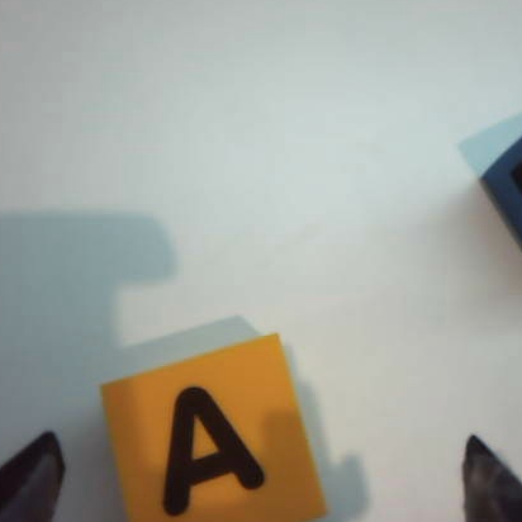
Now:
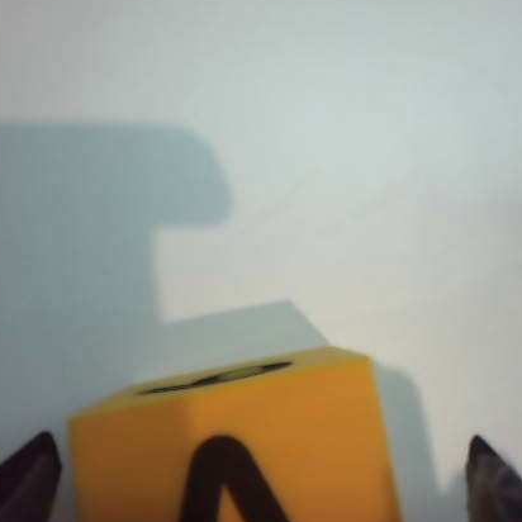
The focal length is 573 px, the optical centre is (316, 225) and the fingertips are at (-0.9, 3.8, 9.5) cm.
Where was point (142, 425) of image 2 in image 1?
[144, 385]
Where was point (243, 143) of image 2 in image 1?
[194, 210]
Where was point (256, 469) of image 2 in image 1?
[214, 404]
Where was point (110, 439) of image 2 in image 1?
[126, 394]
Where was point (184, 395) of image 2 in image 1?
[168, 366]
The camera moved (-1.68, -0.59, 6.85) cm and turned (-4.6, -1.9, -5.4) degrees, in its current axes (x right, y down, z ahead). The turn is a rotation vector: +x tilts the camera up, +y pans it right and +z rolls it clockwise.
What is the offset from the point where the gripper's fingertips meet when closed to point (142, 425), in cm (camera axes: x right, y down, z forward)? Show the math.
In image 1: (144, 385)
Lens distortion: small
Corrected for the turn = (144, 385) rotated by (4.6, 1.9, 5.4) degrees = (156, 320)
Parallax in y = 320 - 425 = -105 px
Pixels from centre = 320 - 225 = 95 px
Depth = (focal length * move down - pixels from centre * move ahead) / parallax = (573 * (-0.59) - 95 * 6.85) / (-105) = (-338.07 - 650.75) / (-105) = -988.82 / (-105) = 9.4 cm
Right of the camera = (x - centre x) * depth / focal length = (142 - 316) * 9.4 / 573 = -2.9 cm
Down from the camera = (y - centre y) * depth / focal length = (425 - 225) * 9.4 / 573 = 3.3 cm
From the fingertips = (right, down, depth) - fingertips = (-2.9, 3.3, 9.4) - (-0.9, 3.8, 9.5) = (-2.0, -0.5, -0.1) cm
Would closing now pinch that exact spot? yes
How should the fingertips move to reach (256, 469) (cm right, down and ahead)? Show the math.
In image 1: (214, 404)
Lens distortion: small
Corrected for the turn = (214, 404) rotated by (4.6, 1.9, 5.4) degrees = (222, 345)
Parallax in y = 345 - 469 = -124 px
Pixels from centre = 345 - 225 = 120 px
Depth = (focal length * move down - pixels from centre * move ahead) / parallax = (573 * (-0.59) - 120 * 6.85) / (-124) = (-338.07 - 822) / (-124) = -1160.07 / (-124) = 9.4 cm
Right of the camera = (x - centre x) * depth / focal length = (256 - 316) * 9.4 / 573 = -1.0 cm
Down from the camera = (y - centre y) * depth / focal length = (469 - 225) * 9.4 / 573 = 4.0 cm
From the fingertips = (right, down, depth) - fingertips = (-1.0, 4.0, 9.4) - (-0.9, 3.8, 9.5) = (-0.1, 0.2, -0.1) cm
Would closing now pinch that exact spot? yes
